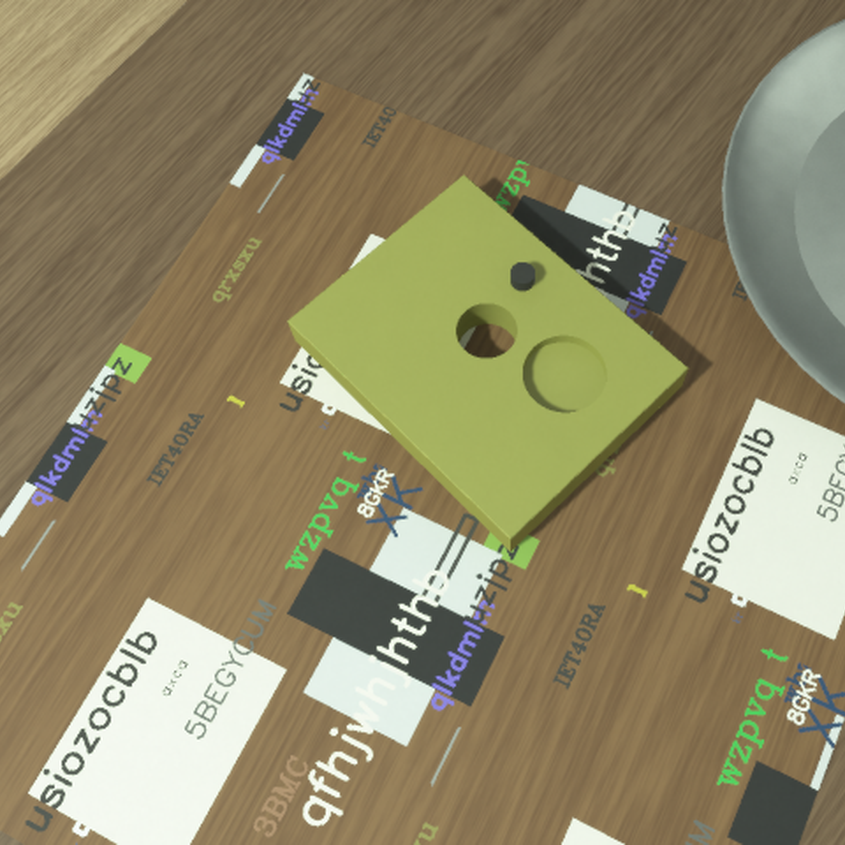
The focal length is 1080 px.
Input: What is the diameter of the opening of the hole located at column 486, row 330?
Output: 2.9 cm
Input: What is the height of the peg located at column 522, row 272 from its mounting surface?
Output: 0.7 cm
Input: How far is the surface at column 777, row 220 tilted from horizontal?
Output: 17°
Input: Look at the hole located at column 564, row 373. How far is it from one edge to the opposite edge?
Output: 3.9 cm
